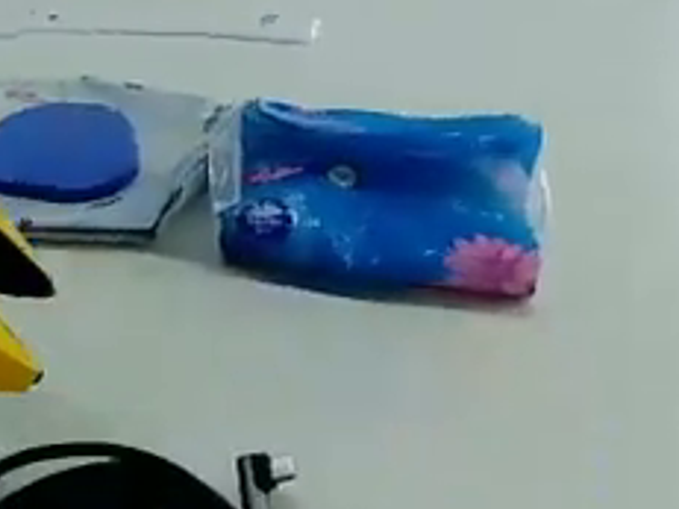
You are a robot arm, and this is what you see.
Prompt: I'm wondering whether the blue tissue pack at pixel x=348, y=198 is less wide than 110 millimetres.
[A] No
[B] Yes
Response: B

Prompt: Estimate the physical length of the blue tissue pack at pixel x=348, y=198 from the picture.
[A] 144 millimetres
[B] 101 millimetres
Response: A

